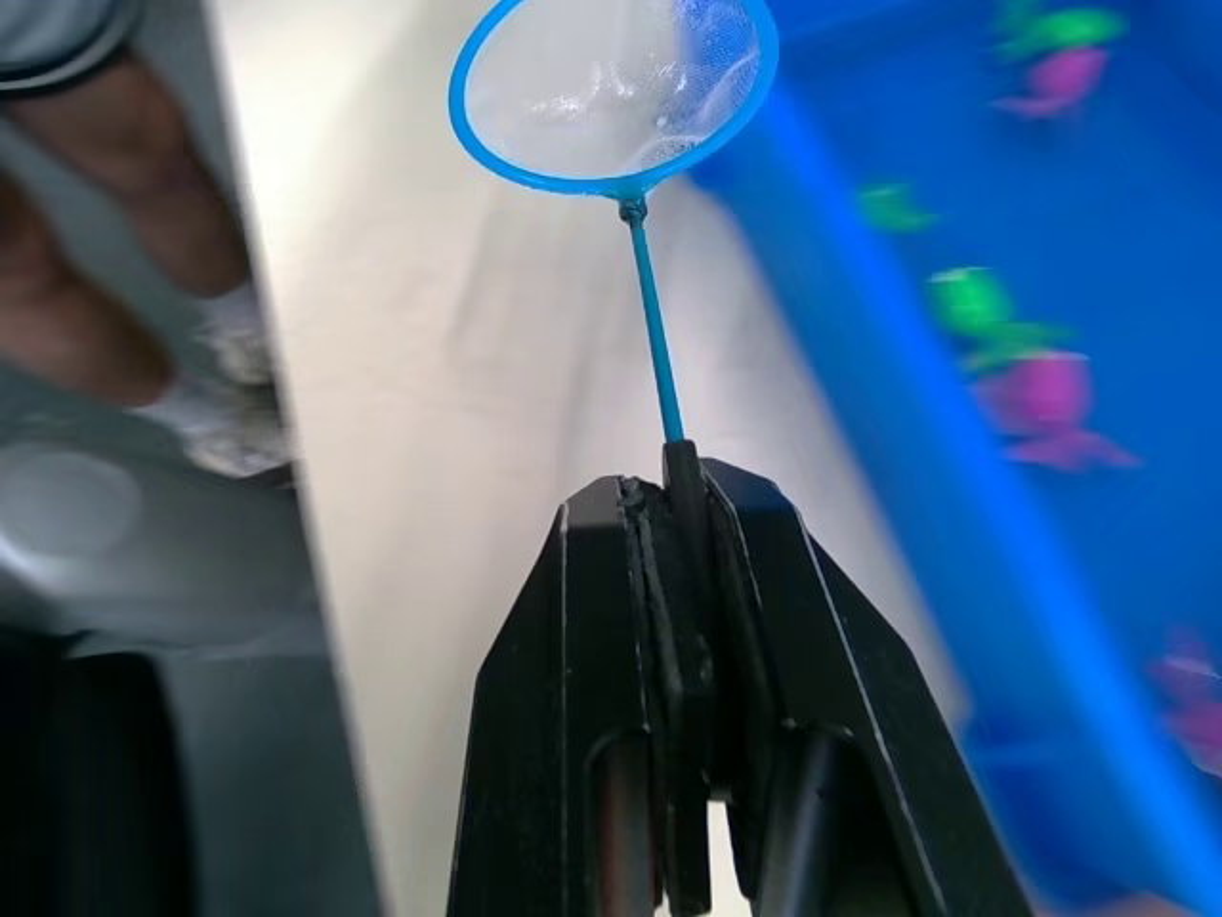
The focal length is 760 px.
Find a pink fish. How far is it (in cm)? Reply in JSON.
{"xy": [1062, 81], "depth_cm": 26.4}
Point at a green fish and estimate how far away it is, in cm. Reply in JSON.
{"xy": [974, 306], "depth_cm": 23.4}
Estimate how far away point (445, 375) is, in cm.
27.7
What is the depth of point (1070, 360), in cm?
22.0
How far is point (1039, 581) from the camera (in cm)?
14.3
